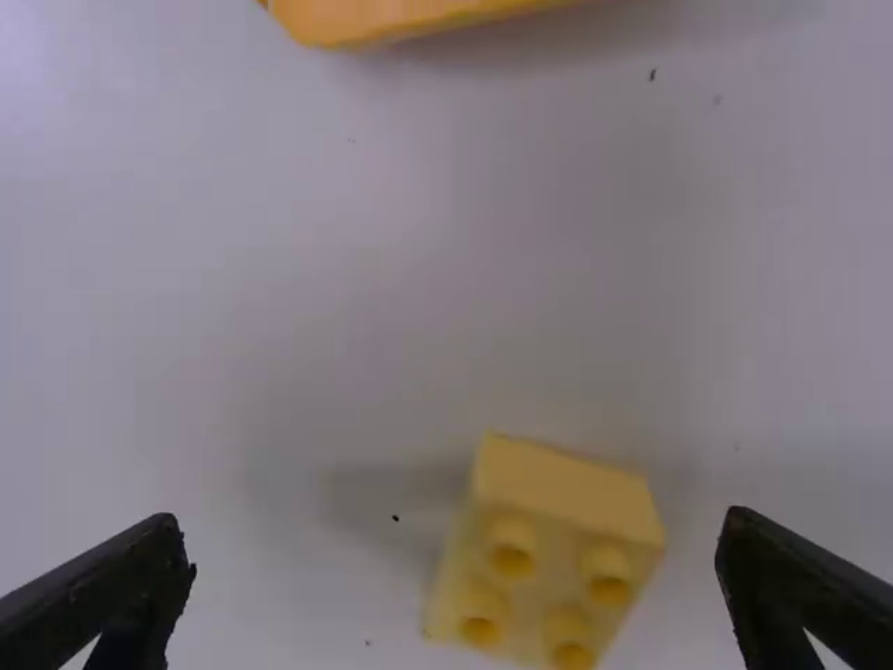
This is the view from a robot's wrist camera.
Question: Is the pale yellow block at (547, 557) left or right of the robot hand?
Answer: Right, judging by the image.

